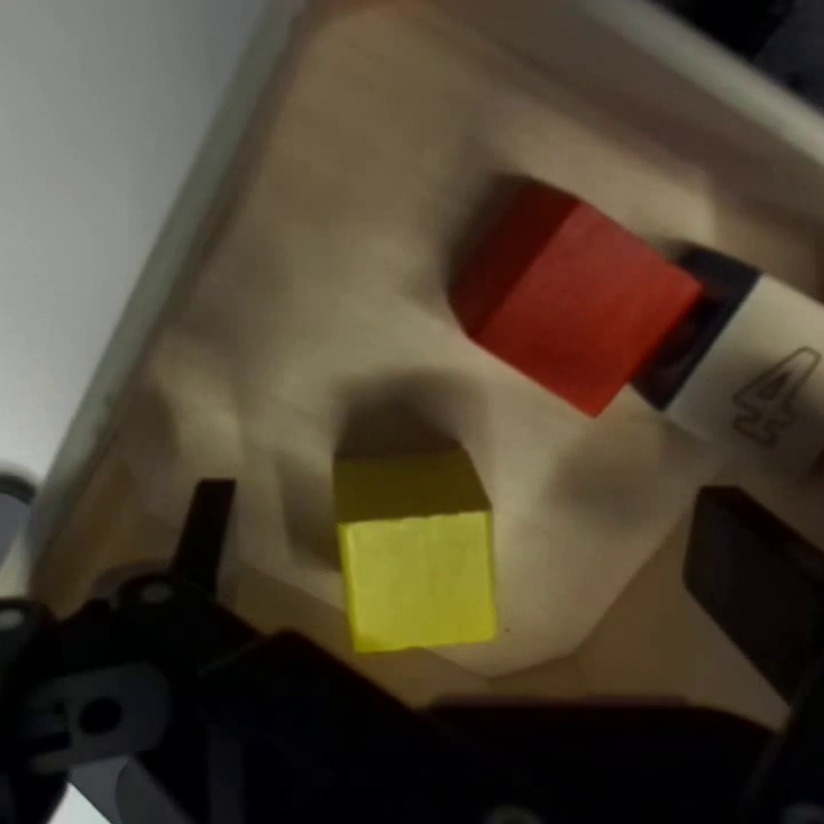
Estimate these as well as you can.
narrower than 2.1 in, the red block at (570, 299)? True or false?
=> True.
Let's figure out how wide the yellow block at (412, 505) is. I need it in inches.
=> About 1.1 in.
